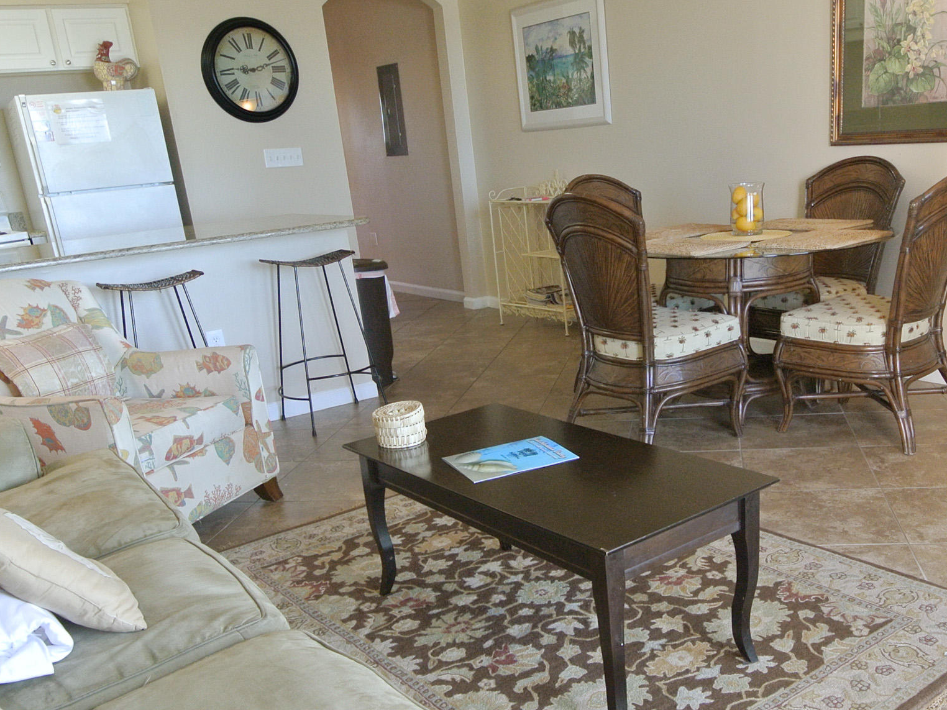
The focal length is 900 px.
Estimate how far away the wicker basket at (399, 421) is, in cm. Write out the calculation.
Edge pixels: (372, 423), (425, 423)
True size ≈ 13.9 cm
Apparent size = 425 - 372 = 53 px
Distance from the camera = focal length * true size / apparent size = 900 * 13.9 / 53 = 236.0 cm
